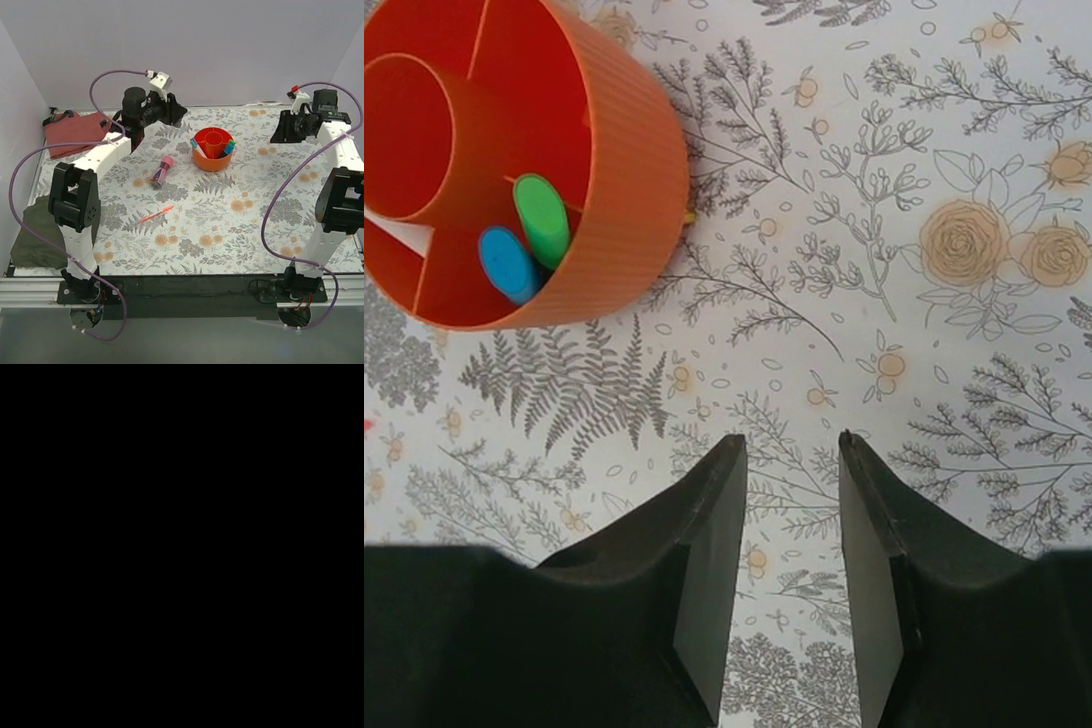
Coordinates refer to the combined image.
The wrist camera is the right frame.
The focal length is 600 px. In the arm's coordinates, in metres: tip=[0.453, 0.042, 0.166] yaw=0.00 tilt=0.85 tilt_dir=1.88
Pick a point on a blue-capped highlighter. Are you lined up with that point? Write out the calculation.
Blue-capped highlighter: at (505, 262)
Spot straight below the gripper: (899, 389)
Gap right in the image ~ -0.123 m
Gap up in the image ~ 0.054 m
Image right, in the arm's axes = (cos(yaw), sin(yaw)) = (cos(0.00), sin(0.00)) = (1.000, 0.000)
Image up, in the arm's axes = (-sin(yaw), cos(yaw)) = (0.000, 1.000)
Move = gap right * image right + gap up * image up = -0.123 * (1.000, 0.000) + 0.054 * (0.000, 1.000) = (-0.123, 0.054) m
New position = tip + move = (0.453, 0.042) + (-0.123, 0.054) = (0.330, 0.096) m
Distance to move = sqrt((-0.123)**2 + 0.054**2) = 0.134 m
Lined up (within 0.02 m)? 0.134 >= 0.02, so no
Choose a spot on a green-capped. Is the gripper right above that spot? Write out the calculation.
Green-capped: at (543, 219)
Spot straight below the gripper: (899, 389)
Gap right in the image ~ -0.108 m
Gap up in the image ~ 0.069 m
Image right, in the arm's axes = (cos(yaw), sin(yaw)) = (cos(0.00), sin(0.00)) = (1.000, 0.000)
Image up, in the arm's axes = (-sin(yaw), cos(yaw)) = (0.000, 1.000)
Move = gap right * image right + gap up * image up = -0.108 * (1.000, 0.000) + 0.069 * (0.000, 1.000) = (-0.108, 0.069) m
New position = tip + move = (0.453, 0.042) + (-0.108, 0.069) = (0.345, 0.111) m
Distance to move = sqrt((-0.108)**2 + 0.069**2) = 0.128 m
Lined up (within 0.02 m)? 0.128 >= 0.02, so no
